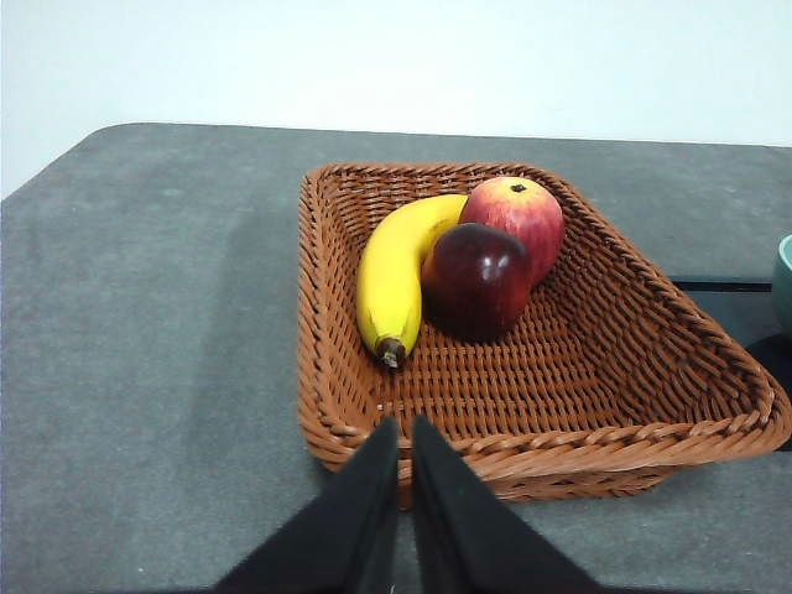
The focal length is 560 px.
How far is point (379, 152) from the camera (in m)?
0.661
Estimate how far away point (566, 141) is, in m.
0.744
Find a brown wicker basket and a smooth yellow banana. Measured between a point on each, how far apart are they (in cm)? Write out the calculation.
Brown wicker basket: at (614, 389), depth ~ 30.3 cm
Smooth yellow banana: at (397, 248), depth ~ 34.3 cm
Difference across the image ~ 14.2 cm
Depth difference = 34.3 - 30.3 = 4.0 cm
Total distance = sqrt(difference across the image**2 + depth difference**2) = sqrt(14.2**2 + 4.0**2) = 14.8 cm
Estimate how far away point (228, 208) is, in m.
0.500
